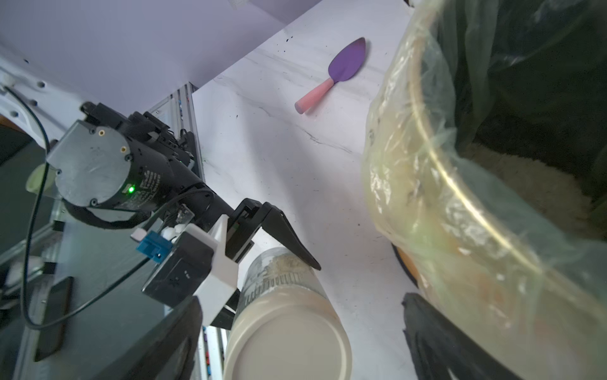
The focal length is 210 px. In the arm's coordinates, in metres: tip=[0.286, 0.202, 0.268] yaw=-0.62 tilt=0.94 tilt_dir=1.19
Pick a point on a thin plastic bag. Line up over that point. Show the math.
Thin plastic bag: at (515, 280)
Where the gripper would land: (322, 303)
Error right in the picture ~ 0.075 m
Error up in the picture ~ 0.009 m
Picture right, in the arm's axes = (cos(yaw), sin(yaw)) = (cos(-0.62), sin(-0.62)) = (0.814, -0.581)
Picture up, in the arm's axes = (-sin(yaw), cos(yaw)) = (0.581, 0.814)
Move = error right * picture right + error up * picture up = 0.075 * (0.814, -0.581) + 0.009 * (0.581, 0.814) = (0.066, -0.036) m
Goal = tip + move = (0.286, 0.202) + (0.066, -0.036) = (0.352, 0.166) m
Length of the move = sqrt(0.066**2 + (-0.036)**2) = 0.075 m
Lined up already (within 0.02 m)? 0.075 >= 0.02, so no
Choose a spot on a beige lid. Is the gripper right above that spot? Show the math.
Beige lid: at (289, 341)
Where the gripper would land: (322, 303)
Error right in the picture ~ -0.020 m
Error up in the picture ~ -0.018 m
Picture right, in the arm's axes = (cos(yaw), sin(yaw)) = (cos(-0.62), sin(-0.62)) = (0.814, -0.581)
Picture up, in the arm's axes = (-sin(yaw), cos(yaw)) = (0.581, 0.814)
Move = error right * picture right + error up * picture up = -0.020 * (0.814, -0.581) + (-0.018) * (0.581, 0.814) = (-0.027, -0.003) m
Goal = tip + move = (0.286, 0.202) + (-0.027, -0.003) = (0.259, 0.199) m
Length of the move = sqrt((-0.027)**2 + (-0.003)**2) = 0.027 m
Lined up (within 0.02 m)? 0.027 >= 0.02, so no
